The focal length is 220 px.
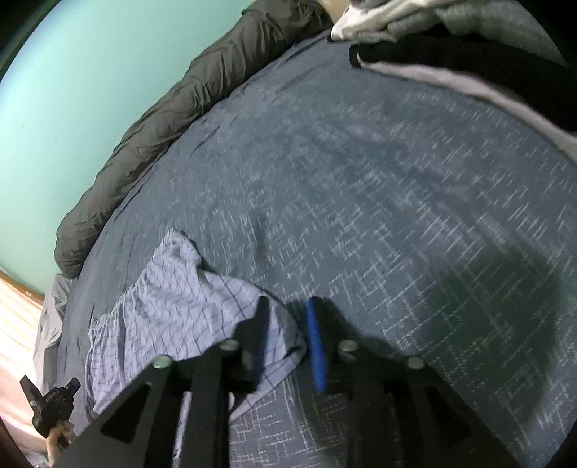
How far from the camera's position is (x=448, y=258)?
87mm

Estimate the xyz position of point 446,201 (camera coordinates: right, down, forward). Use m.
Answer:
(0.089, -0.025, 0.099)

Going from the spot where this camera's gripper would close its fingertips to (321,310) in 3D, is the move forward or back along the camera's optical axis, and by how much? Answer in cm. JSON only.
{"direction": "back", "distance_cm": 2.4}

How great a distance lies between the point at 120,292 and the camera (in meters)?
0.309

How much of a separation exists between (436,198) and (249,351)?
0.407ft

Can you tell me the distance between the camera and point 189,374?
0.066 meters

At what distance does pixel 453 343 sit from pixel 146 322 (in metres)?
0.264

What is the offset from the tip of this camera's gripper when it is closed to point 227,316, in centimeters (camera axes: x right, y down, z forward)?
(-4.3, 1.2, 1.5)

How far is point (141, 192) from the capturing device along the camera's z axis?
0.584m

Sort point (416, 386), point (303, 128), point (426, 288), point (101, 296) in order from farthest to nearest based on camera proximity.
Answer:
point (101, 296) → point (303, 128) → point (426, 288) → point (416, 386)

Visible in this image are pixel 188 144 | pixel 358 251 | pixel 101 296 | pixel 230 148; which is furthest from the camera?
pixel 188 144

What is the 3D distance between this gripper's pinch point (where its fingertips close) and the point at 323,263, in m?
0.033

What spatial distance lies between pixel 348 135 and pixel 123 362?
371 mm

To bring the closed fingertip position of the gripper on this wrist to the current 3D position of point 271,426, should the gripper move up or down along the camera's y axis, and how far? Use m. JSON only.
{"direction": "down", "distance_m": 0.067}

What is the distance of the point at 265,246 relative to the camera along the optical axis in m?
0.170

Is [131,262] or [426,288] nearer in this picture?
[426,288]

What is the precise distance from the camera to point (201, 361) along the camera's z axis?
68mm

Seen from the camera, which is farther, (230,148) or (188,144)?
(188,144)

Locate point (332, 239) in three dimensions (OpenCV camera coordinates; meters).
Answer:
(0.028, -0.004, 0.136)

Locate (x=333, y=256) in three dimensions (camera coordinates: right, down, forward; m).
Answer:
(0.027, 0.006, 0.131)

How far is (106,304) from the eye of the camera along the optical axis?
33.3 cm

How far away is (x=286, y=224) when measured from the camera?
0.553 feet

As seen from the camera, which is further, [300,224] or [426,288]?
[300,224]

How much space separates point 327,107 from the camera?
0.227 m

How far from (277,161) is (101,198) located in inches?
35.67

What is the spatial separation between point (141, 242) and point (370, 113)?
16.32 inches

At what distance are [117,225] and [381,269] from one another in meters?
0.793
